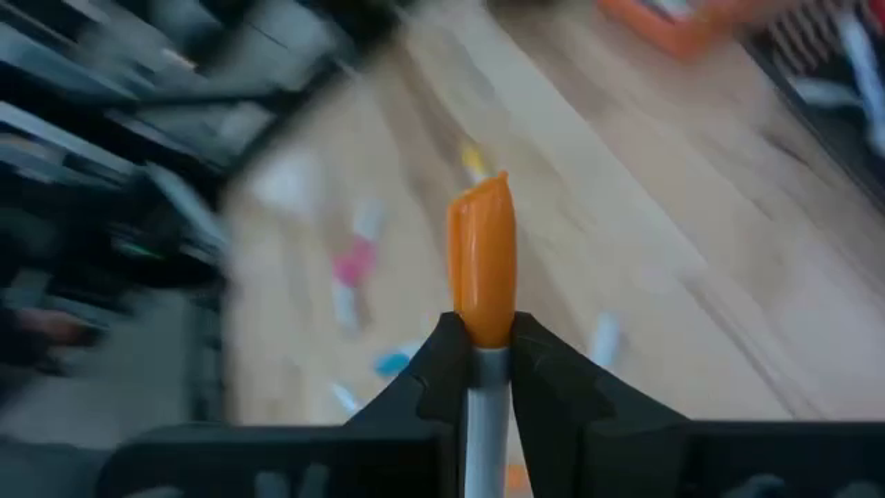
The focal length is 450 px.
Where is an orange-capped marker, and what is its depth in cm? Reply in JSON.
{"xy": [480, 209], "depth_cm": 9.5}
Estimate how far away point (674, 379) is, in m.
0.274
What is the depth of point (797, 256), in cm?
26.2
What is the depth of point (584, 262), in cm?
33.8
